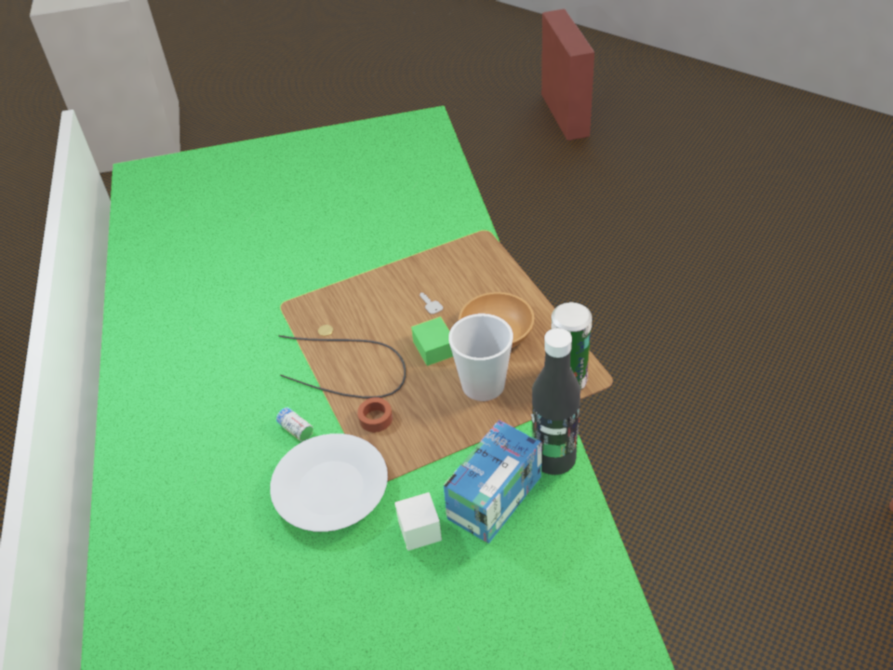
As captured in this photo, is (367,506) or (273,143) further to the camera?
(273,143)

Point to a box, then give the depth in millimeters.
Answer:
[493, 481], 1122 millimeters

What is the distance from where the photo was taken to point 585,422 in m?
2.302

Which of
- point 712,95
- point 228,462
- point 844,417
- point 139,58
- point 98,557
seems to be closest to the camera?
point 98,557

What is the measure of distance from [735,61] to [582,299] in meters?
1.370

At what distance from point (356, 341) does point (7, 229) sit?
2098 mm

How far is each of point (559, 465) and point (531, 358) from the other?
8.27 inches

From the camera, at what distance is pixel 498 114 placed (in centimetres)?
329.7

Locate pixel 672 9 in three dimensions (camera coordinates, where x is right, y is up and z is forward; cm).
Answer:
(83.9, 121.0, 341.9)

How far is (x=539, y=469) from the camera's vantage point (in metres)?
1.195

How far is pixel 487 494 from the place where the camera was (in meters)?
1.109

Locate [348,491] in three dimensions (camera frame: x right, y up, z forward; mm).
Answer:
(-129, -206, 1210)

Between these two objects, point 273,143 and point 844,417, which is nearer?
point 273,143

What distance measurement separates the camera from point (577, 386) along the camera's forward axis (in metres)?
1.122

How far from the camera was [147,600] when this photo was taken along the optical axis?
1125mm

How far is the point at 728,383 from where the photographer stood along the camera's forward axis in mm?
2361

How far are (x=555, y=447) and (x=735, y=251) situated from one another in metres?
1.740

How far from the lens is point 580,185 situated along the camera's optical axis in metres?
2.978
